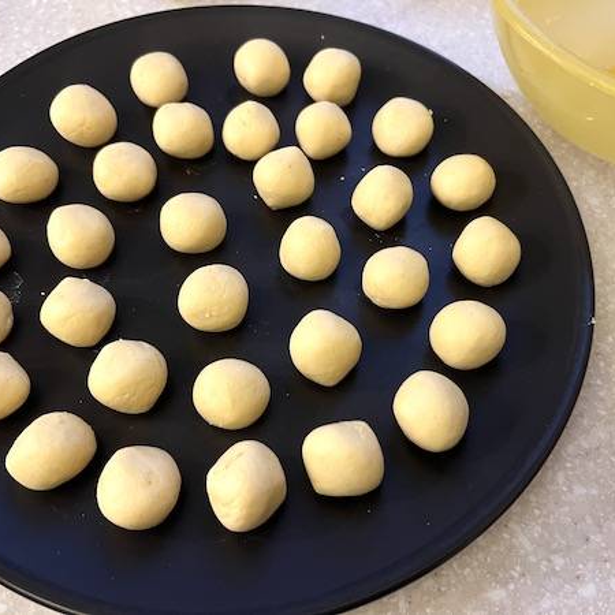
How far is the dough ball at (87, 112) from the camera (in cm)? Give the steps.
Opposite edges: (48, 115), (116, 115)
True size ≈ 3.2 cm
Size in the image = 116 − 48 = 68 px
Focal length ≈ 690 px
Distance = focal length × true size / size in the image = 690 × 3.2 / 68 = 32.5 cm
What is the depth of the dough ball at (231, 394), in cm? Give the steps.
Opposite edges: (192, 394), (270, 394)
True size ≈ 2.9 cm
Size in the image = 270 − 192 = 78 px
Distance = focal length × true size / size in the image = 690 × 2.9 / 78 = 25.7 cm
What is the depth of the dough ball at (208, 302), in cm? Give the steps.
Opposite edges: (177, 298), (249, 298)
True size ≈ 2.9 cm
Size in the image = 249 − 177 = 72 px
Distance = focal length × true size / size in the image = 690 × 2.9 / 72 = 27.8 cm
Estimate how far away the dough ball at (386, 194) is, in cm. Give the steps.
Opposite edges: (404, 172), (363, 222)
True size ≈ 2.8 cm
Size in the image = √((404 − 363)² + (222 − 172)²) = 65 px
Distance = focal length × true size / size in the image = 690 × 2.8 / 65 = 29.7 cm
